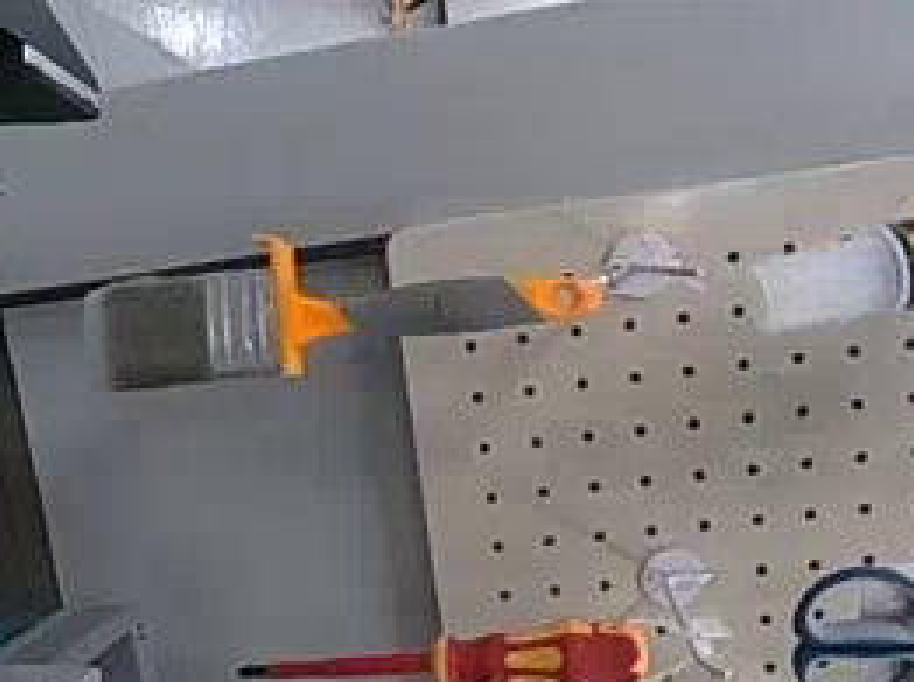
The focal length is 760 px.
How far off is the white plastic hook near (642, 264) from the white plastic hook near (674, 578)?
17.6 centimeters
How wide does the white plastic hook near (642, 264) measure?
3.2 centimeters
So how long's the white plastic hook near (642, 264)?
4.5 centimeters
